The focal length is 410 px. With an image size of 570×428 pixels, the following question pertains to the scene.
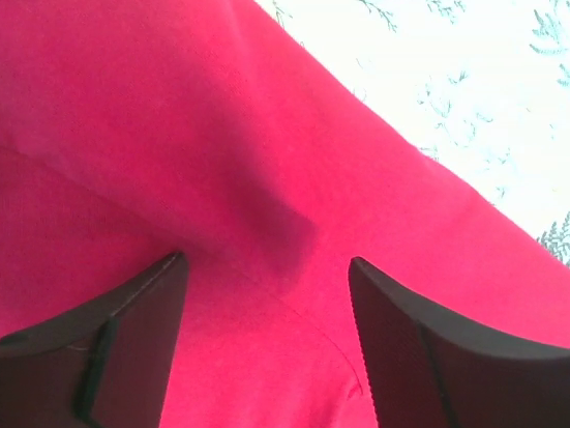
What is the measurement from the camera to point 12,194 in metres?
0.115

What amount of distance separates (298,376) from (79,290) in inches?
4.06

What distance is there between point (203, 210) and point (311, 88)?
0.057 m

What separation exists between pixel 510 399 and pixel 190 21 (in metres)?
0.116

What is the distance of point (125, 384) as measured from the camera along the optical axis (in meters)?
0.088

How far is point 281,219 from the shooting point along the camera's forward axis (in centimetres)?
14.9

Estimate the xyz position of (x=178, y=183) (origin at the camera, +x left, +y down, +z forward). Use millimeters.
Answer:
(35, -10, 131)

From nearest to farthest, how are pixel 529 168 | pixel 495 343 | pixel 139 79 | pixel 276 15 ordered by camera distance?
1. pixel 495 343
2. pixel 139 79
3. pixel 276 15
4. pixel 529 168

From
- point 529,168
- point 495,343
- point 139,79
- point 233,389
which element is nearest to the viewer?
point 495,343

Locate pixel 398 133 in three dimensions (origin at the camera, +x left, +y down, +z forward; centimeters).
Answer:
(-4.8, -3.4, 17.2)

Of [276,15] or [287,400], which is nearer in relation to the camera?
[276,15]

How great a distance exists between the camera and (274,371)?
0.176m

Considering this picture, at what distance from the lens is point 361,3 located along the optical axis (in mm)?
148

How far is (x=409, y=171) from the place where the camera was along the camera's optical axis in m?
0.172

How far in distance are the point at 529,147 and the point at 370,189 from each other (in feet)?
0.344

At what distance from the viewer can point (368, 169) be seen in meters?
0.162

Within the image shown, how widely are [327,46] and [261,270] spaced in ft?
0.286

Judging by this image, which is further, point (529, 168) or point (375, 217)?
point (529, 168)

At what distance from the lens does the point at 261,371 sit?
0.173 meters

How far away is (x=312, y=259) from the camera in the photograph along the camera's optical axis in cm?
16.4

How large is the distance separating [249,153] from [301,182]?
2.4 centimetres

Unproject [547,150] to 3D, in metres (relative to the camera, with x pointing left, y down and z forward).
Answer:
(-0.139, -0.033, 0.218)

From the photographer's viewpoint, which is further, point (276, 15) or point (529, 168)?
point (529, 168)
